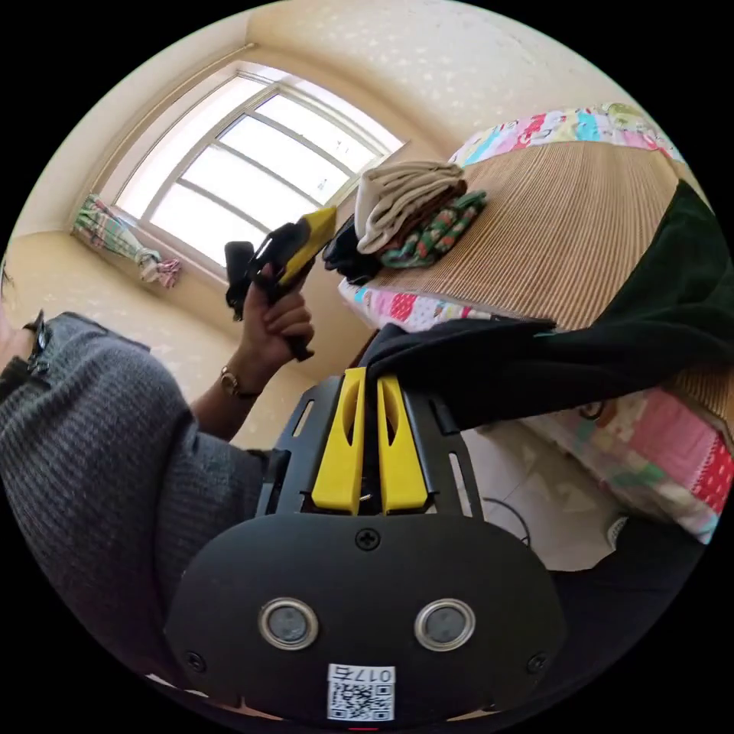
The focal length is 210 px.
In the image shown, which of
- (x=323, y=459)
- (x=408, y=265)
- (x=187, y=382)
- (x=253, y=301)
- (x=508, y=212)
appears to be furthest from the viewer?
(x=187, y=382)

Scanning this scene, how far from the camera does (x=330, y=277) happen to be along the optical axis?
135.8 cm

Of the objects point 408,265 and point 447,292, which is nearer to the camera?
point 447,292

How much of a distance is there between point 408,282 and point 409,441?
1.654 feet

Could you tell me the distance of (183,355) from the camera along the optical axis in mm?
817

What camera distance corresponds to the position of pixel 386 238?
47.4 centimetres

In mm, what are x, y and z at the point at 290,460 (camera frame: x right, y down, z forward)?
(-27, 30, 69)

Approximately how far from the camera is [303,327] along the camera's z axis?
24.7cm

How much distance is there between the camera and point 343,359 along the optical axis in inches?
65.54

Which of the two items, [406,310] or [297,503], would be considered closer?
[297,503]

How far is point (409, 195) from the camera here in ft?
1.343

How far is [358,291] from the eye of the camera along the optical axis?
0.759 m

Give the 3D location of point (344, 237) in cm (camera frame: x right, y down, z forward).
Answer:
(-7.6, -45.0, 61.6)

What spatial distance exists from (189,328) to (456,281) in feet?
4.629

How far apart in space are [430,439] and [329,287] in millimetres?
1481

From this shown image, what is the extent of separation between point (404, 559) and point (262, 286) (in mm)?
259

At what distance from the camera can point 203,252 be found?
44.06 inches

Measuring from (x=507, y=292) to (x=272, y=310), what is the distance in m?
0.322

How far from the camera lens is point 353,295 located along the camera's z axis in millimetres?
788

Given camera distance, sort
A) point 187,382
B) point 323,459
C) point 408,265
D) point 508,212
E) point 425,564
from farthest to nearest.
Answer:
point 187,382
point 408,265
point 508,212
point 323,459
point 425,564

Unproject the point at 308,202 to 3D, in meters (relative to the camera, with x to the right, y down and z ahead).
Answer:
(-0.424, -1.239, 1.211)

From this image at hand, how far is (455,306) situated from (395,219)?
28.9 centimetres

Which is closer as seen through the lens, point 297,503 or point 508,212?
point 297,503
